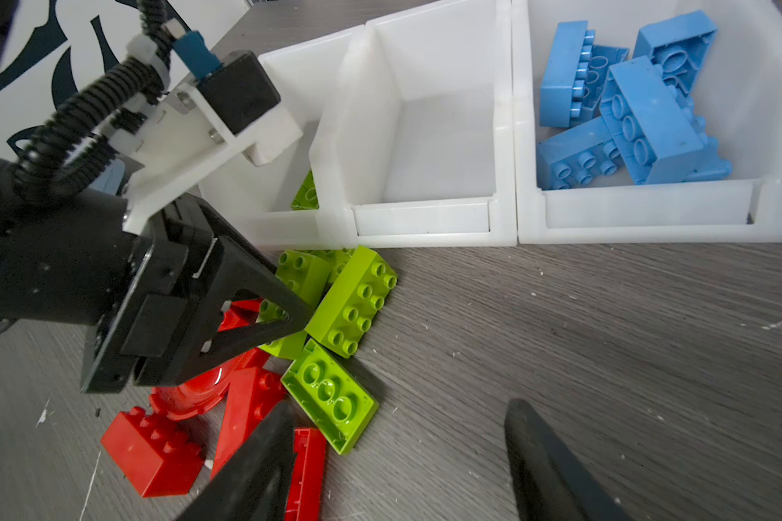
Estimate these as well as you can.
Operator: I need the lime brick at (301, 268) at the blue brick at (570, 53). Do I move it left or right in the picture?
Robot: right
Operator: The lime green lego at (335, 401): which way does the blue brick at (570, 53) have to move to get there, right or left?
Robot: left
Operator: The lime brick at (301, 268) is the goal: which vertical direction on screen gets the blue brick at (570, 53) there?
Robot: down
Operator: Is the width of the blue brick at (570, 53) smaller than 4 centimetres?
Robot: yes
